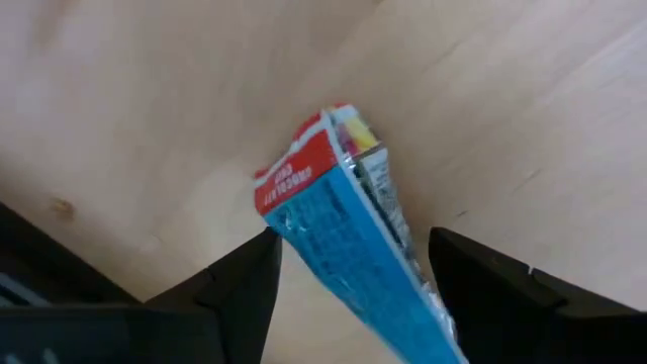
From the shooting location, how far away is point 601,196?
0.341 feet

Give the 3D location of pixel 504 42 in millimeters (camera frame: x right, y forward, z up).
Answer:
(49, 88, 38)

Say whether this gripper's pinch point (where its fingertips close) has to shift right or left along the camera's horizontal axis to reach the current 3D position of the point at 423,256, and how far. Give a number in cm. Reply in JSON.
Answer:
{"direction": "right", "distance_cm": 2.6}

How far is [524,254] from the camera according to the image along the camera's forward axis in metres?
0.117

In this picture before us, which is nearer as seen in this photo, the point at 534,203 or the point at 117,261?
the point at 534,203

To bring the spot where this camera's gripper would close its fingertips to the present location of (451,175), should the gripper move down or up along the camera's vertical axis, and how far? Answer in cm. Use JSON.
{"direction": "up", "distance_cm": 2.1}

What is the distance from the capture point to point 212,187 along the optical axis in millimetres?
118

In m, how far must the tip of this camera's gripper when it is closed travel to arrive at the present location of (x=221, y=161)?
0.053

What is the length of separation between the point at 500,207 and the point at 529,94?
3.8cm

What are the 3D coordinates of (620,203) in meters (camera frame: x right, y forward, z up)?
(0.096, 0.104, -0.007)

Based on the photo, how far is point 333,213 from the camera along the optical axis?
0.289 ft

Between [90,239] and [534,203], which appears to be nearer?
[534,203]

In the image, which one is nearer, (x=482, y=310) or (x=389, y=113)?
(x=482, y=310)

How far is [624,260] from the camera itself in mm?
113

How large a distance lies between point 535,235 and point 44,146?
0.180 m

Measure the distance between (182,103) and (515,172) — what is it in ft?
0.360

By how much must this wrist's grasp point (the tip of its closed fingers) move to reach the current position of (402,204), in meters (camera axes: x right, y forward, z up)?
(0.017, 0.004, 0.011)

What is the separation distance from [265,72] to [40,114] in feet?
0.275

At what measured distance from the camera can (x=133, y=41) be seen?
99 millimetres

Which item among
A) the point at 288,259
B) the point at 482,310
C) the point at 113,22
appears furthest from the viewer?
the point at 288,259

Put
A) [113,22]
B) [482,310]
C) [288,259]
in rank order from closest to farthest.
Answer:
[482,310] < [113,22] < [288,259]

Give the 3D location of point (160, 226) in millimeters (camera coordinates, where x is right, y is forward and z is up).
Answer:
(-66, 130, -18)

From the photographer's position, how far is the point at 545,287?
0.064 meters

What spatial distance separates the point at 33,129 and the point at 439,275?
14.8 cm

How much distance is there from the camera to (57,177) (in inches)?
4.90

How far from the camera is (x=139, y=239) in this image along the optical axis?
0.133 m

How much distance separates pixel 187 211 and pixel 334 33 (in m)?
0.083
